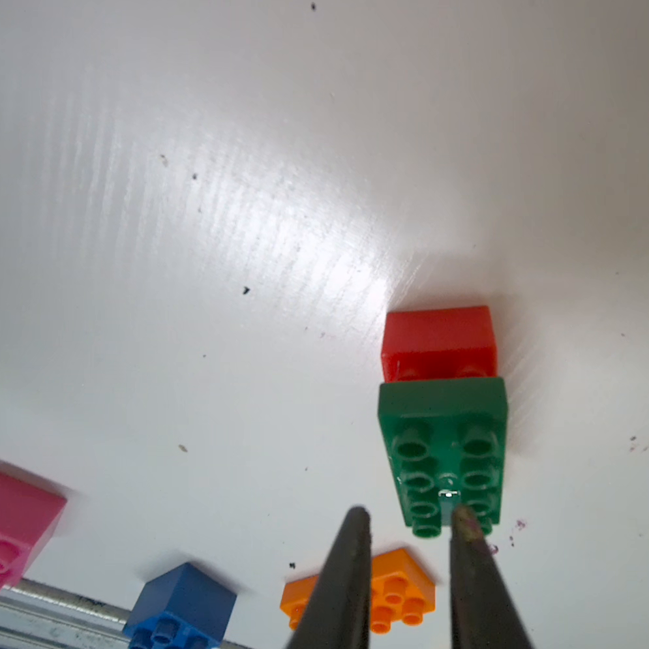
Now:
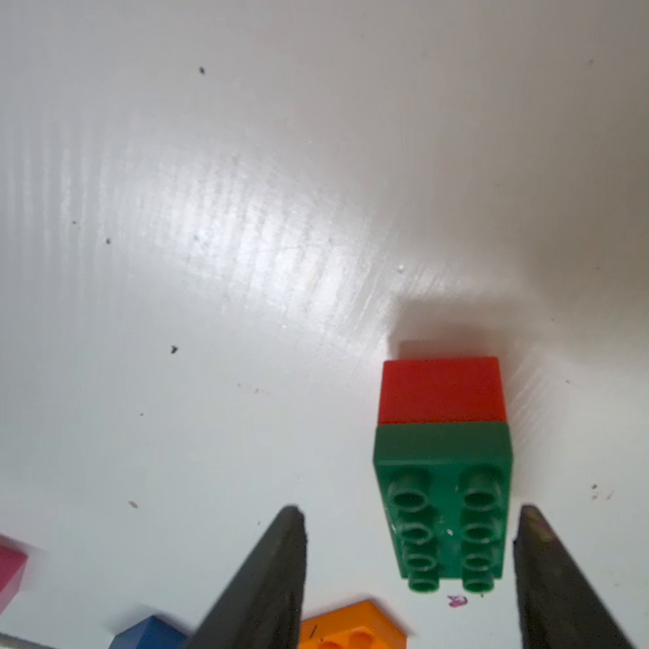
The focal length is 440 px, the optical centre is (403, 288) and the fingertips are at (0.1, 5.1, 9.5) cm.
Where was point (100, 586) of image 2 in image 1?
[137, 531]
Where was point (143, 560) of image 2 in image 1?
[183, 506]
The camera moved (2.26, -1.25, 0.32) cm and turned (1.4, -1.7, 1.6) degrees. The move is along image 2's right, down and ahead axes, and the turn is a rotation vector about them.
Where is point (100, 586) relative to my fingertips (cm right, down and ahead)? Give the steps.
Same point in image 1: (137, 531)
Lens distortion: small
With the camera's turn undone = (137, 531) rotated by (-1.4, 1.7, -1.6) degrees = (158, 548)
Parallax in x = 158 - 100 = 58 px
Pixels from centre = 158 - 403 = -245 px
Depth = (focal length · move right - pixels from centre · move ahead) / parallax = (440 · 2.26 - (-245) · 0.32) / 58 = (994.4 - (-78.4)) / 58 = 1072.8 / 58 = 18.5 cm
Right of the camera ≈ -12.8 cm
Down from the camera ≈ 11.8 cm
From the fingertips = (right, down, depth) - fingertips = (-12.8, 11.8, 18.5) - (0.1, 5.1, 9.5) = (-12.9, 6.7, 9.0) cm
Is that point where the fingertips would close? no
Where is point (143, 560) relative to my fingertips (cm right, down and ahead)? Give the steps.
Same point in image 1: (183, 506)
Lens distortion: small
With the camera's turn undone = (183, 506) rotated by (-1.4, 1.7, -1.6) degrees = (203, 522)
Parallax in x = 203 - 143 = 60 px
Pixels from centre = 203 - 403 = -200 px
Depth = (focal length · move right - pixels from centre · move ahead) / parallax = (440 · 2.26 - (-200) · 0.32) / 60 = (994.4 - (-64)) / 60 = 1058.4 / 60 = 17.6 cm
Right of the camera ≈ -10.4 cm
Down from the camera ≈ 10.2 cm
From the fingertips = (right, down, depth) - fingertips = (-10.4, 10.2, 17.6) - (0.1, 5.1, 9.5) = (-10.5, 5.1, 8.1) cm
Is that point where the fingertips would close? no
